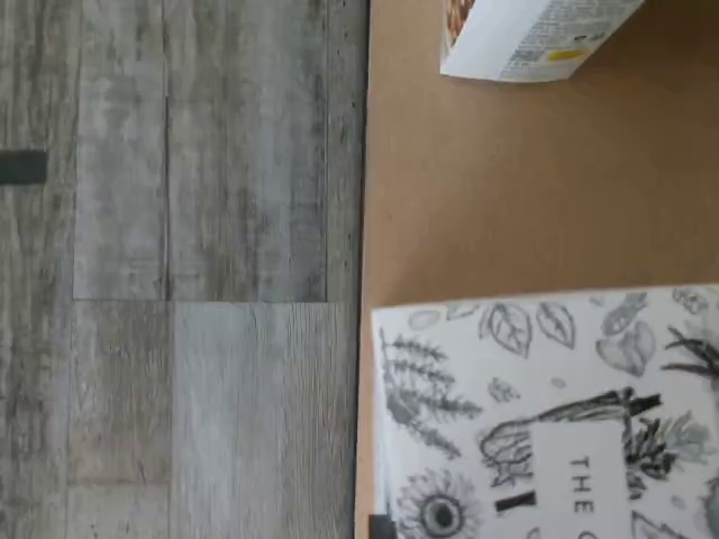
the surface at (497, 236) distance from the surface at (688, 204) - 8.6 cm
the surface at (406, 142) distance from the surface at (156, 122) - 15.1 cm
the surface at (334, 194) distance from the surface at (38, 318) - 17.1 cm
